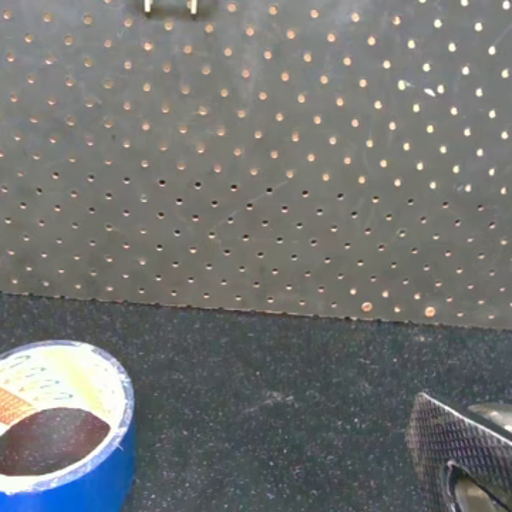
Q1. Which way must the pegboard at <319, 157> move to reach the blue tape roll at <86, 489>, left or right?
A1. left

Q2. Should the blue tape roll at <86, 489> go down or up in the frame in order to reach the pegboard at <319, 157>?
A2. up

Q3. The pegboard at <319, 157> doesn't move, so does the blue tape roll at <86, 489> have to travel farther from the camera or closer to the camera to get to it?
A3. farther

